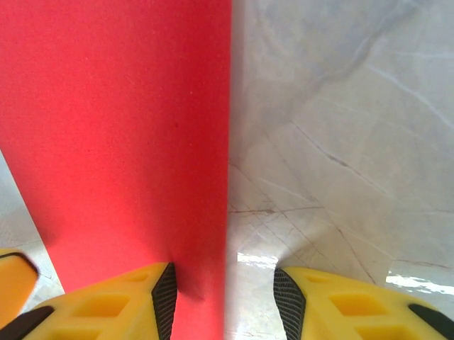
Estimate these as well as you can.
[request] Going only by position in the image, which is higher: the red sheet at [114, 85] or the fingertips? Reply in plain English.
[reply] The red sheet at [114, 85] is higher in the image.
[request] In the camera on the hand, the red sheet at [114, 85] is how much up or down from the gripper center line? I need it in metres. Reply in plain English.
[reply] 0.060m up.
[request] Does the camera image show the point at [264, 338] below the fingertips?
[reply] Yes.
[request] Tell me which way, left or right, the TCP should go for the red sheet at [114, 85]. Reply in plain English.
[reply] Going by the photo, left.
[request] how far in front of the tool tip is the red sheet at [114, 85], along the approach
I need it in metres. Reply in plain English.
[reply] 0.010m more.
